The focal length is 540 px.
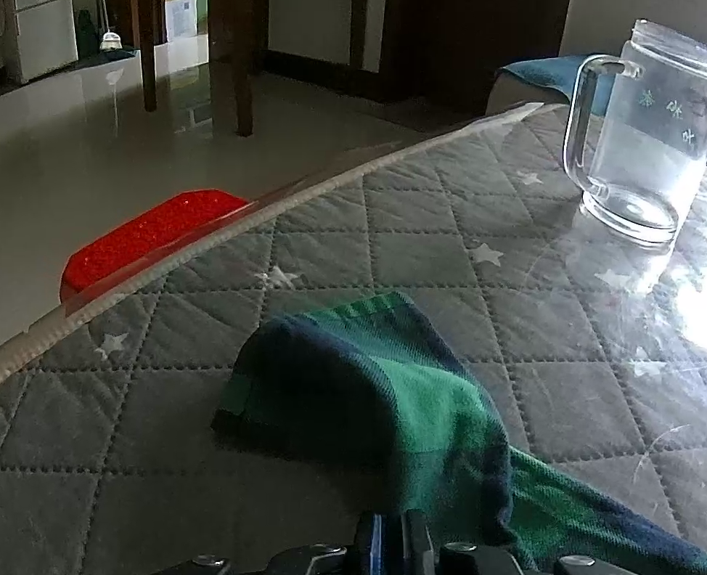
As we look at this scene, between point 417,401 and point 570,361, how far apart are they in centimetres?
9.5

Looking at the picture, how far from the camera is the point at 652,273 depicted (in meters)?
0.311

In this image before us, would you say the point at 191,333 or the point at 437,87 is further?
the point at 437,87

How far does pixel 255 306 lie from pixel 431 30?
2.576 metres

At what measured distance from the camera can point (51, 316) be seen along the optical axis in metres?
0.257

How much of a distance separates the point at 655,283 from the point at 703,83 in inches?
5.49

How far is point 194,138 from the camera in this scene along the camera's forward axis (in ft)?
7.593

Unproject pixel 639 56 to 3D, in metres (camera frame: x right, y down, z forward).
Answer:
(0.175, -0.158, 0.291)

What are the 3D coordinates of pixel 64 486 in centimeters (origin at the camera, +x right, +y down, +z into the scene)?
(-11.3, 7.1, 17.7)

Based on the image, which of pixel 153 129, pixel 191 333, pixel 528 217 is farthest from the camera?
pixel 153 129

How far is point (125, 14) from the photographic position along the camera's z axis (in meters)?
3.616

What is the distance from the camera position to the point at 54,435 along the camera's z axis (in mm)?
197

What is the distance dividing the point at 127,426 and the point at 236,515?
0.209ft

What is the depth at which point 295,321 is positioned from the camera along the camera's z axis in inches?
8.74

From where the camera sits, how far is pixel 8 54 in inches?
131.06

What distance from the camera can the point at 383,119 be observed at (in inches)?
97.63

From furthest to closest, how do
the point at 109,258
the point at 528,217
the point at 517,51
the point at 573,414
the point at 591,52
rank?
the point at 517,51
the point at 591,52
the point at 109,258
the point at 528,217
the point at 573,414

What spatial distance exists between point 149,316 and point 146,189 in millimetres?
1874

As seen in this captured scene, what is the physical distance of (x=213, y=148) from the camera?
221.6cm

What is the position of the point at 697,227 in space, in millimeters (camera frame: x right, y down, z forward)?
(273, -61, 374)

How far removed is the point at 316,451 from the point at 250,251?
14.0cm

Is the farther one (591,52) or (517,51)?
(517,51)

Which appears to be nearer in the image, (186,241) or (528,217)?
(186,241)
